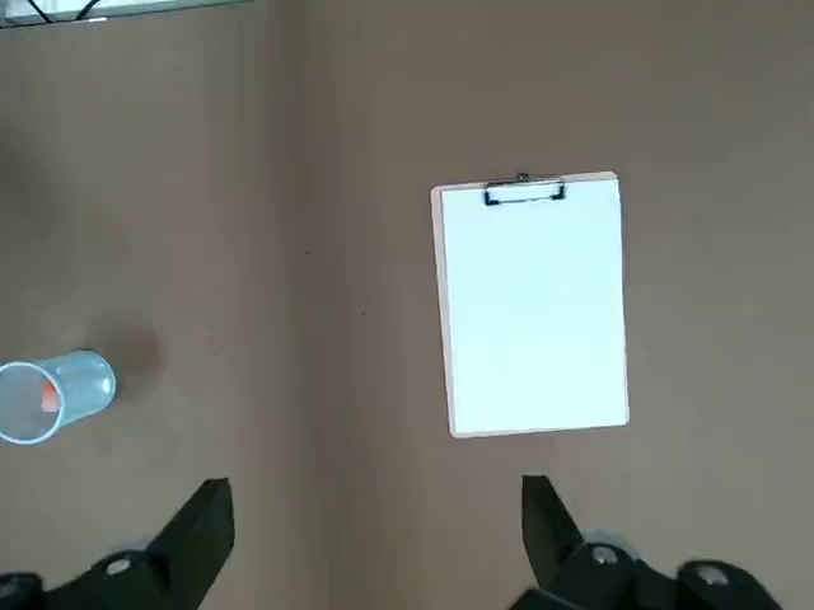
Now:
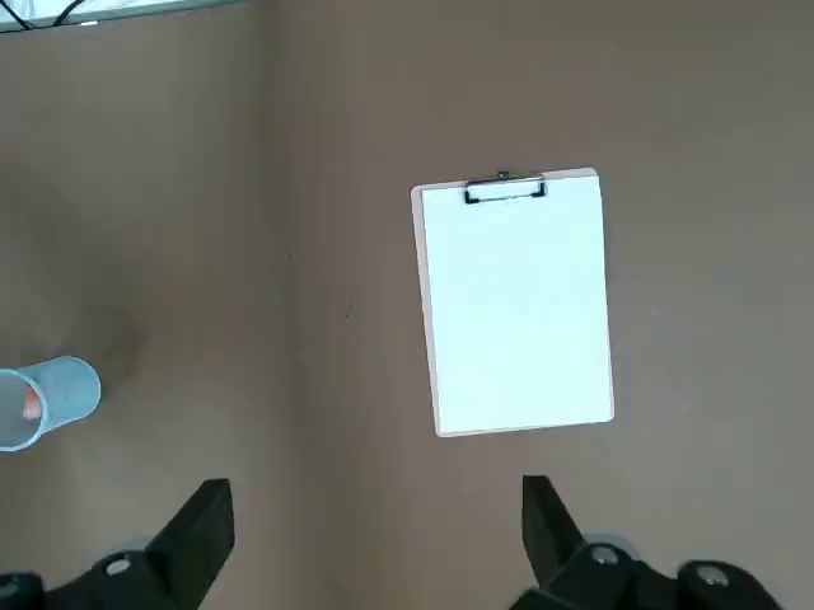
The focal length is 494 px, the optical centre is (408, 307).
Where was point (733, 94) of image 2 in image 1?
[754, 101]
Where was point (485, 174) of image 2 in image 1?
[504, 177]
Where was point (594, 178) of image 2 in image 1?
[614, 181]
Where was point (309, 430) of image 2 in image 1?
[323, 428]
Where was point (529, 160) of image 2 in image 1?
[549, 163]
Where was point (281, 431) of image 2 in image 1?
[295, 429]
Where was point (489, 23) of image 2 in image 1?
[512, 25]
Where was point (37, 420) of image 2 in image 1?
[55, 412]
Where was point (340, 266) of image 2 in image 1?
[357, 265]
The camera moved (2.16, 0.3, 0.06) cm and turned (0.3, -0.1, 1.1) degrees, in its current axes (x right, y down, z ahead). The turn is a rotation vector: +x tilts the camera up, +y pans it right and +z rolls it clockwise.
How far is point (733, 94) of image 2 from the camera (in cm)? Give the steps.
Same point in image 1: (754, 101)
Lens distortion: small
Without the rotation = (754, 101) rotated by (-0.3, 0.1, -1.1) degrees = (751, 97)
Shift in x = 751 - 733 = 18 px
Pixels from centre = 751 - 408 = 343 px
Depth = (focal length × move right - pixels from centre × move ahead) / shift = (494 × 2.16 - 343 × 0.06) / 18 = (1067.04 - 20.58) / 18 = 1046.46 / 18 = 58.1 cm
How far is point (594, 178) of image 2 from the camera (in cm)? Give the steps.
Same point in image 1: (614, 181)
Lens distortion: small
Without the rotation = (614, 181) rotated by (-0.3, 0.1, -1.1) degrees = (612, 180)
Shift in x = 612 - 594 = 18 px
Pixels from centre = 612 - 408 = 204 px
Depth = (focal length × move right - pixels from centre × move ahead) / shift = (494 × 2.16 - 204 × 0.06) / 18 = (1067.04 - 12.24) / 18 = 1054.8 / 18 = 58.6 cm
